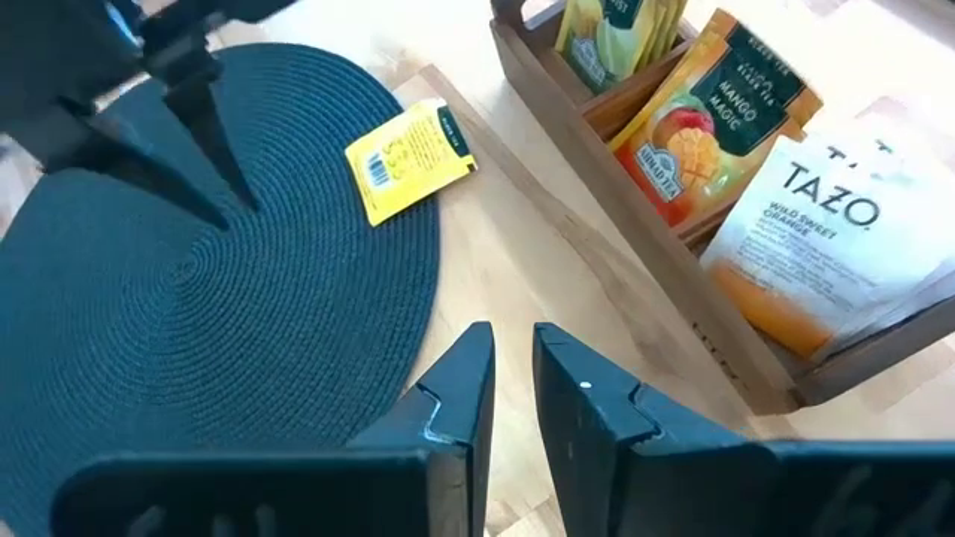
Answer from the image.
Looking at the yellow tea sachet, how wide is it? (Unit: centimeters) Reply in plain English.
Just about 7.4 centimeters.
